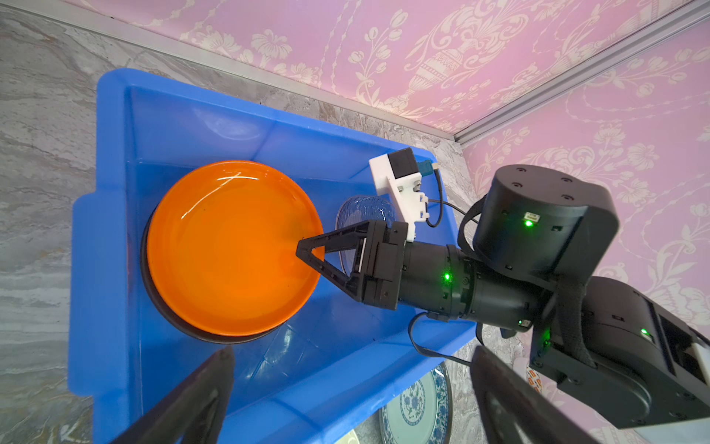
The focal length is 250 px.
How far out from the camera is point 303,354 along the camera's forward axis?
264 mm

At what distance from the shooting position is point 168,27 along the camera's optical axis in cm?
27.8

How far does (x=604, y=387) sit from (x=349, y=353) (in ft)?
0.732

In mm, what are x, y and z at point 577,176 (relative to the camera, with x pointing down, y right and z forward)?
(-89, 520, 576)

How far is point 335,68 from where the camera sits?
15.42 inches

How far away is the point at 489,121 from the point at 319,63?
52.4 cm

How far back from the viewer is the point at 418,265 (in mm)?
208

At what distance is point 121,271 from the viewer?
126 millimetres

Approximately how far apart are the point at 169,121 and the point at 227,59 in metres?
0.190

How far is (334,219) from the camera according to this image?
341mm

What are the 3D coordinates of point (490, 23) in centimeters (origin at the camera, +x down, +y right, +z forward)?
(-27.9, 21.2, 38.1)

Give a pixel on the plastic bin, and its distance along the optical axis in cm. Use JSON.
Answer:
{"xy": [111, 192], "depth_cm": 13.2}

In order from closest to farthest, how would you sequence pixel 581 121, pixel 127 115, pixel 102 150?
1. pixel 102 150
2. pixel 127 115
3. pixel 581 121

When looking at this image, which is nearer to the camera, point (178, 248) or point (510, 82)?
point (178, 248)

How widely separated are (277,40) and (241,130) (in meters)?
0.184

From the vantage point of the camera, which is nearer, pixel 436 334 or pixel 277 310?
pixel 277 310

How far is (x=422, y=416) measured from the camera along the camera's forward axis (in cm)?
35.1

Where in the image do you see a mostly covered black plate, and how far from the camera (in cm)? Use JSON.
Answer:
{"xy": [155, 301], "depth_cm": 18.1}

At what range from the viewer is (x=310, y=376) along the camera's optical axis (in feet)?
0.857
